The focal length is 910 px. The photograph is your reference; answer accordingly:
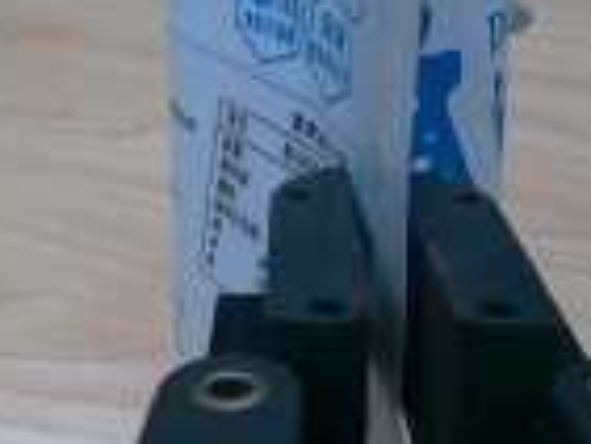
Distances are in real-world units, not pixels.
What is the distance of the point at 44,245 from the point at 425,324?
0.220 meters

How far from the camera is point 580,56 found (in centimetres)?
38.8

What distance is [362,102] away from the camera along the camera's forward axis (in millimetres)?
100

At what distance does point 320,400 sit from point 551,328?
0.066 ft

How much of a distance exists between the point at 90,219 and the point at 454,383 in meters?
0.235

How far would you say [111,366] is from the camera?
24.3 centimetres

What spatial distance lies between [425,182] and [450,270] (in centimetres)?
2.2

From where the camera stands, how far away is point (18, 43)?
1.327 feet

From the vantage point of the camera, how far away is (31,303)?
0.263 metres

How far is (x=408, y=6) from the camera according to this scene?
0.095m

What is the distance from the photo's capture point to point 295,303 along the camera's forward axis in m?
0.078

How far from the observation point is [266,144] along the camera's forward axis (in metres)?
0.123

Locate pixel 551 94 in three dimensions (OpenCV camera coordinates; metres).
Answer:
(0.102, -0.051, 0.361)

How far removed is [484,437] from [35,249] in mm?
228

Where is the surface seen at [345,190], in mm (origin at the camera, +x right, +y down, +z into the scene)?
(6, -3, 101)

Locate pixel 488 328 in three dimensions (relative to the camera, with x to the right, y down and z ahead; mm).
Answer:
(16, 9, 75)

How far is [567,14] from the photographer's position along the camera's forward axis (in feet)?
1.384
